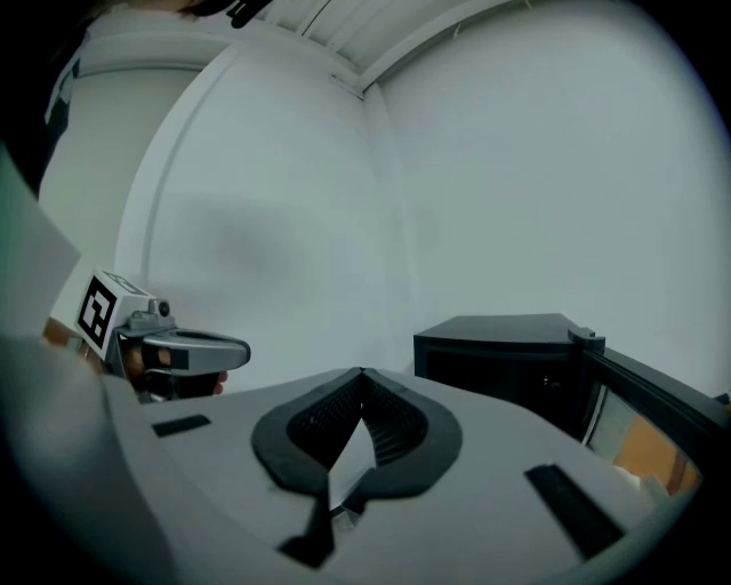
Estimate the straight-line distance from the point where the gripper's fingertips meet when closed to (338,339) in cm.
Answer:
57.7

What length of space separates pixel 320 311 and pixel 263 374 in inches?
11.26

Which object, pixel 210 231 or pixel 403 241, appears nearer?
pixel 210 231

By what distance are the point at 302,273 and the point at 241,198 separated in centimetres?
32.9

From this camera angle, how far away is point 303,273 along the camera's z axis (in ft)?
1.93

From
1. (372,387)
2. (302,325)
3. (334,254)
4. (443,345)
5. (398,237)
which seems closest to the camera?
(372,387)

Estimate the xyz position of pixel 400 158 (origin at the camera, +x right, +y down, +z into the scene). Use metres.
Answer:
(0.192, -0.701, 0.809)

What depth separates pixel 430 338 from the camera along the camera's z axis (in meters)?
0.38

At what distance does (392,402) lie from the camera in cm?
7.5

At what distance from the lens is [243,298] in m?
0.45

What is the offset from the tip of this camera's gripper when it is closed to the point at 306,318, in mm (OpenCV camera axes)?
(-197, 59, 473)

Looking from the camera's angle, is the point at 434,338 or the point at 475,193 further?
the point at 475,193

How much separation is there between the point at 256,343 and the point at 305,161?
0.73 meters

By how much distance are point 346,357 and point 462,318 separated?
0.48 m

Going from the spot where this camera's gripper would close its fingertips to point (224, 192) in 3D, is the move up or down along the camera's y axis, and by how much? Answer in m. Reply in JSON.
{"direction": "up", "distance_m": 0.351}

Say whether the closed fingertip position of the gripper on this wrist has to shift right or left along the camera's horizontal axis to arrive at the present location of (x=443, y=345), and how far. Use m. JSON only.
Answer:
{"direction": "right", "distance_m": 0.182}

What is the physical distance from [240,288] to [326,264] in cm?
31.4

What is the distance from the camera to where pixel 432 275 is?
0.72m

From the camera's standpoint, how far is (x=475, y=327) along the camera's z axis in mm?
416

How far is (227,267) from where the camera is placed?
426 millimetres

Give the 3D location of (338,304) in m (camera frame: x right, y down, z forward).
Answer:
(-0.105, 0.072, 0.672)

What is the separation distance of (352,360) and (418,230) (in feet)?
2.13

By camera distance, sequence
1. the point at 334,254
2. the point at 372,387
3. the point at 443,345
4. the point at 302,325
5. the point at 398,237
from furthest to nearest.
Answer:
the point at 398,237, the point at 334,254, the point at 302,325, the point at 443,345, the point at 372,387

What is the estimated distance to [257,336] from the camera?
1.520 ft

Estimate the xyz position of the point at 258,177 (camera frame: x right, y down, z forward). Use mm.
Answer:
(-376, -383, 493)

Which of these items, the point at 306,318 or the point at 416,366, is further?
the point at 306,318

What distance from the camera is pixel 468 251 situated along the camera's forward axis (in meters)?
0.61
